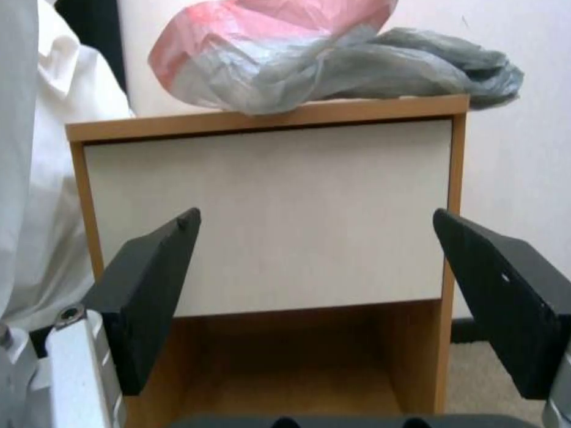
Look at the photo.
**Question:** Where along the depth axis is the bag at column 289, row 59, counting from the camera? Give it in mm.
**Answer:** about 231 mm

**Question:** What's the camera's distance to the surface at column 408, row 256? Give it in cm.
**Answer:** about 30.9 cm

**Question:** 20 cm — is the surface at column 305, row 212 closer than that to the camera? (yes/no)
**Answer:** no

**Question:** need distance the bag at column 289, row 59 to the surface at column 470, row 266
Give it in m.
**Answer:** about 0.174 m

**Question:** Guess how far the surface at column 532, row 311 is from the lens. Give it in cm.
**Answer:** about 8.1 cm

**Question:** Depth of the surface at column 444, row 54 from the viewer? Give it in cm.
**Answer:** about 28.4 cm

